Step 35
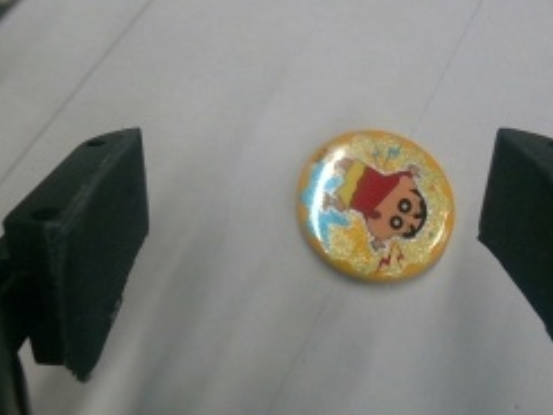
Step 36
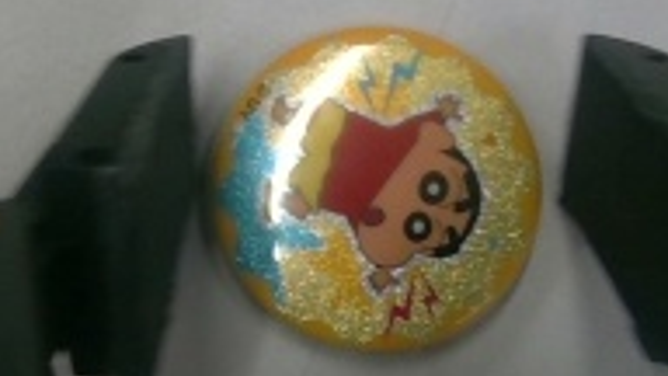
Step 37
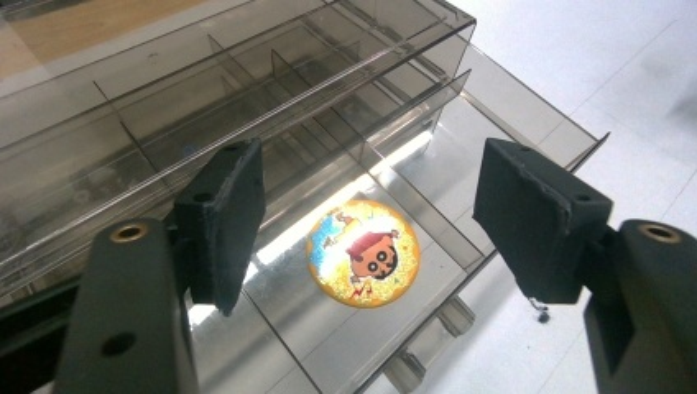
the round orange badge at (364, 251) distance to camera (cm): 13.4
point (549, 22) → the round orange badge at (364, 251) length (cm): 35.0
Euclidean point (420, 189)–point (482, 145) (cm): 6.5
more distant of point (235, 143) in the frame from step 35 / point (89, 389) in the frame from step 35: point (235, 143) in the frame from step 35
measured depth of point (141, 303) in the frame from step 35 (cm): 12.6
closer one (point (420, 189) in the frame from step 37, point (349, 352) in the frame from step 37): point (349, 352) in the frame from step 37
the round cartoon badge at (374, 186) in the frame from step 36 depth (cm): 9.9
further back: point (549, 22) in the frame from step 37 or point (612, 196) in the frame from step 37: point (549, 22) in the frame from step 37
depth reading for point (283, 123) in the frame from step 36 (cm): 10.1
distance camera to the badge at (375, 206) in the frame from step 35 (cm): 13.2
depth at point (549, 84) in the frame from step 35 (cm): 15.7
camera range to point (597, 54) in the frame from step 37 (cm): 33.0
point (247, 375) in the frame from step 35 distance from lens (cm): 12.3
